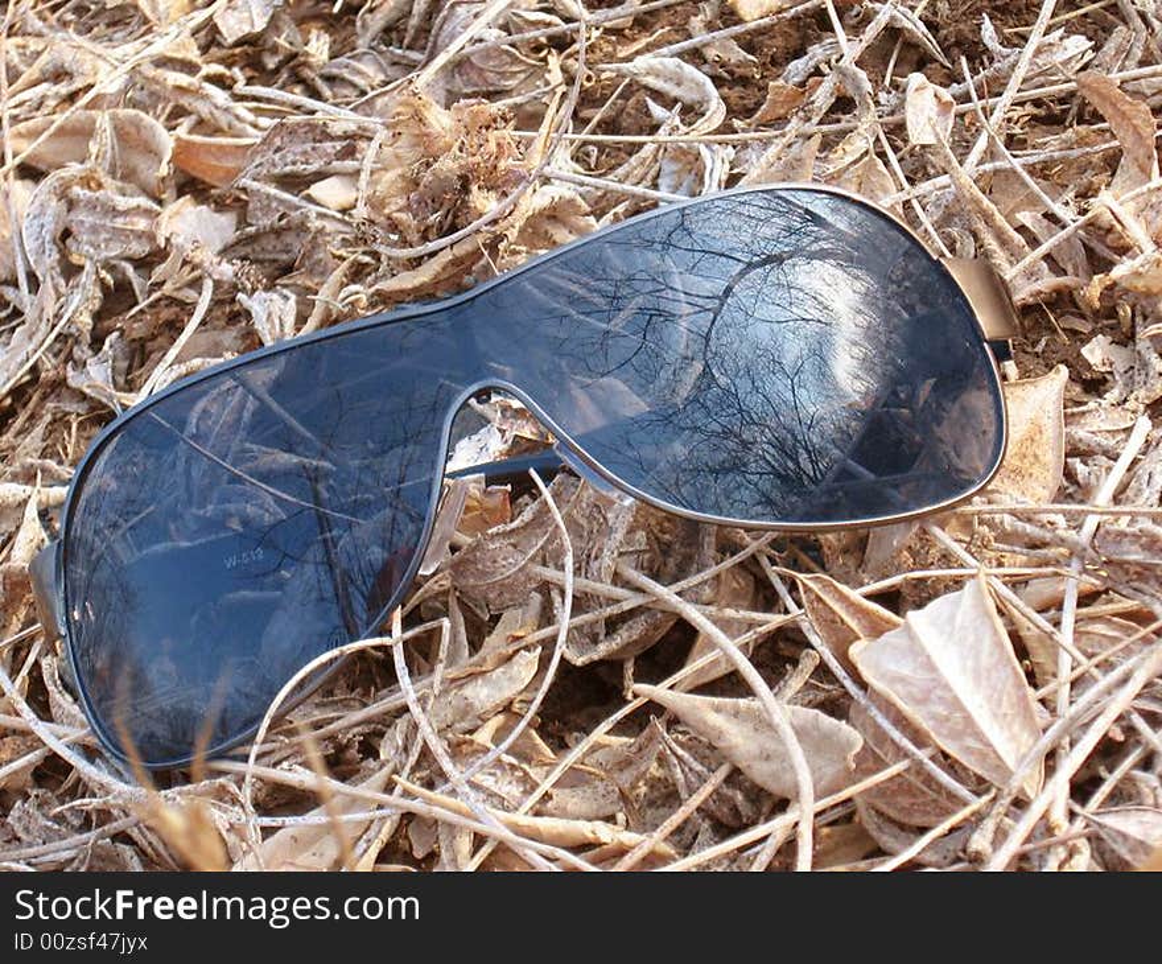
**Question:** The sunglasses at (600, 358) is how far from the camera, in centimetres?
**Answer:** I'd say 28.8 centimetres.

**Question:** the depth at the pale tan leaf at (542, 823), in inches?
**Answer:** Estimated at 10.1 inches.

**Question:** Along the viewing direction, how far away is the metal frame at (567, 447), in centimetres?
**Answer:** Roughly 28.6 centimetres.

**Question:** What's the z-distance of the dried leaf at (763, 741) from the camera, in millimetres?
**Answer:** The depth is 258 millimetres.

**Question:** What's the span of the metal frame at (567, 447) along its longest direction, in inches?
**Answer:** Roughly 5.8 inches at its longest.

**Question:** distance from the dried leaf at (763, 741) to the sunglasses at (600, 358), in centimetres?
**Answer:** I get 6.3 centimetres.

